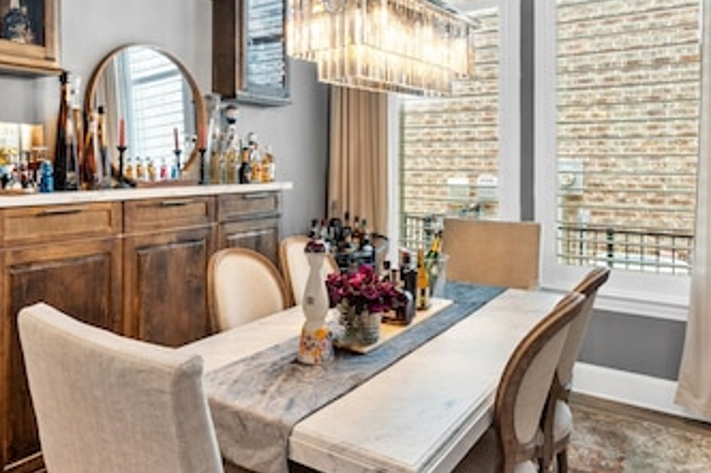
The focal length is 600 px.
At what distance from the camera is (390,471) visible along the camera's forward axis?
4.13ft

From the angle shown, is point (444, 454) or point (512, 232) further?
point (512, 232)

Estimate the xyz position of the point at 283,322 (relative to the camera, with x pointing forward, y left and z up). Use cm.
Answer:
(220, 27, -30)

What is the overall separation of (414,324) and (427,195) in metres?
1.94

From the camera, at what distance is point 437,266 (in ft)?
8.54

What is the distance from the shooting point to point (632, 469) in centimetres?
279

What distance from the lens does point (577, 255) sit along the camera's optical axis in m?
3.60

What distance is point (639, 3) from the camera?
3.25m

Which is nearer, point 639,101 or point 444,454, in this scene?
point 444,454

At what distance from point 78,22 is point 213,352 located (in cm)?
171

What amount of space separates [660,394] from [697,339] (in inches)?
15.6

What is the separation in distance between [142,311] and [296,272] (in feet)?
2.29

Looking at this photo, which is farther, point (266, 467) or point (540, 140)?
point (540, 140)

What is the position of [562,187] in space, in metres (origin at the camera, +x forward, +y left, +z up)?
(3.58, -1.18, 0.31)

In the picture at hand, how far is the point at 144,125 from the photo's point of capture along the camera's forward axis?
114 inches

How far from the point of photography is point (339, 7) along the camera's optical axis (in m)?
1.85

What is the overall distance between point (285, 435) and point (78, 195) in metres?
1.39

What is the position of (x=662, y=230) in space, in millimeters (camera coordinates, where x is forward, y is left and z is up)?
(3368, -1619, 58)

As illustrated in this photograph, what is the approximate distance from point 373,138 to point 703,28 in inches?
76.7

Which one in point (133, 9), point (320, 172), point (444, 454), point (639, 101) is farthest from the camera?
point (320, 172)

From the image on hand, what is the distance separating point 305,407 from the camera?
4.88 feet

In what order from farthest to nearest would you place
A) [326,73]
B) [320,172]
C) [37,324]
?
[320,172] > [326,73] > [37,324]

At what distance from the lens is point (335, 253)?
2.50 metres
